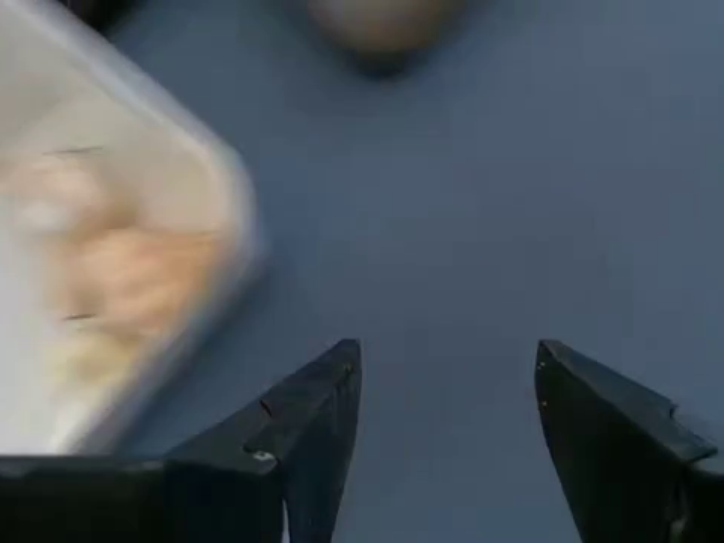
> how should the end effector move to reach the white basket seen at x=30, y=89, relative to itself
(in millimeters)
179 mm left, then 60 mm up, then 134 mm forward.
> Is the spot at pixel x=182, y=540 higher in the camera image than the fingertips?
No.
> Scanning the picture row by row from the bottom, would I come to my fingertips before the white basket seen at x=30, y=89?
Yes.
